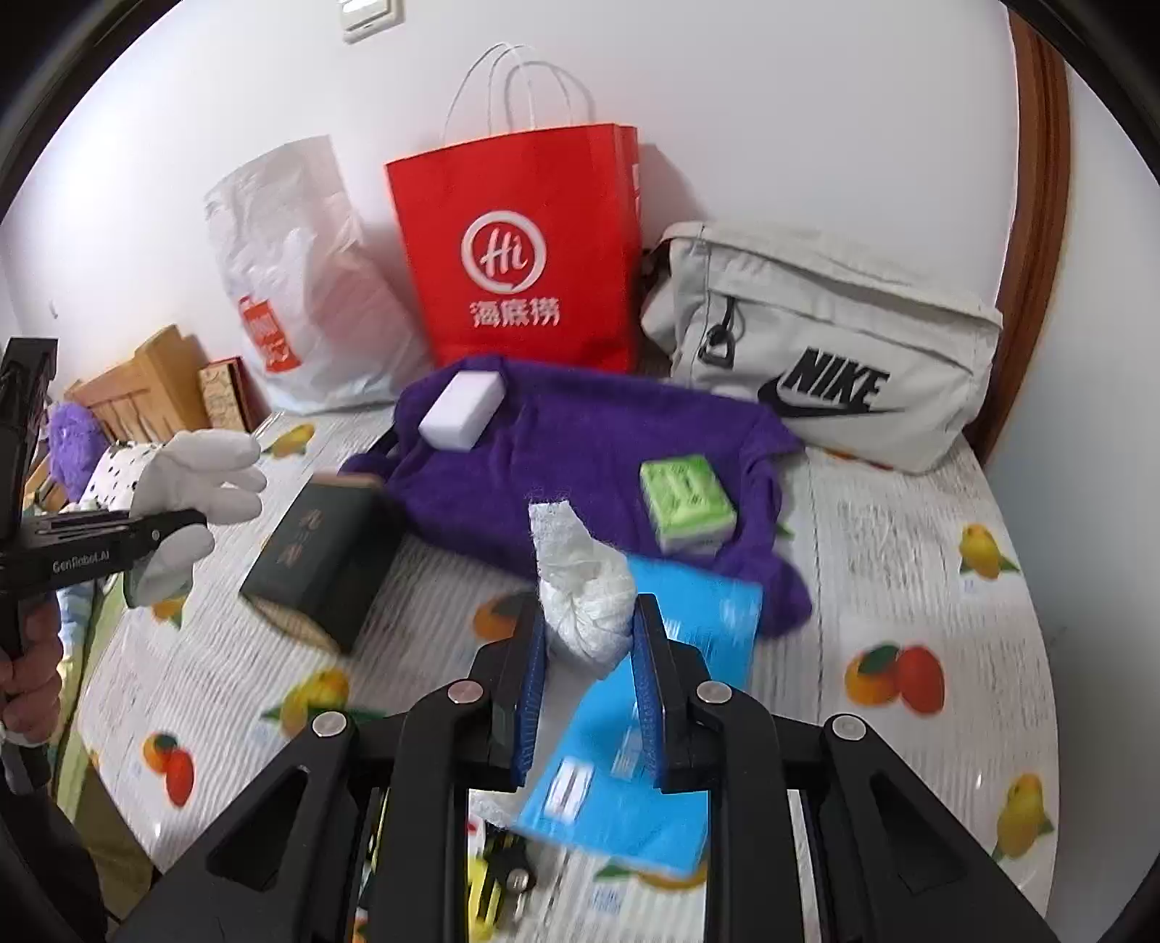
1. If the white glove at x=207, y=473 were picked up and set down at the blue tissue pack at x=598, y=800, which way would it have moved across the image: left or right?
right
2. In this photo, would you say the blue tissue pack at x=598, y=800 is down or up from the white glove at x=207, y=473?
down
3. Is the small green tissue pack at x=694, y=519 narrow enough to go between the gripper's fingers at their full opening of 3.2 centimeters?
no
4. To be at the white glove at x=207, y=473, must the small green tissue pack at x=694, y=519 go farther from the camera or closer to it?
closer
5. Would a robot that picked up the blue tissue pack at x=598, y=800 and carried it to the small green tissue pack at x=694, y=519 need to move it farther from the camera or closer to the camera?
farther
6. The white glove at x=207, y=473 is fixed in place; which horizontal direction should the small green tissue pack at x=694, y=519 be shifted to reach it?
left
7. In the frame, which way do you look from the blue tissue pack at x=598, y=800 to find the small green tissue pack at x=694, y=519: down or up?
up
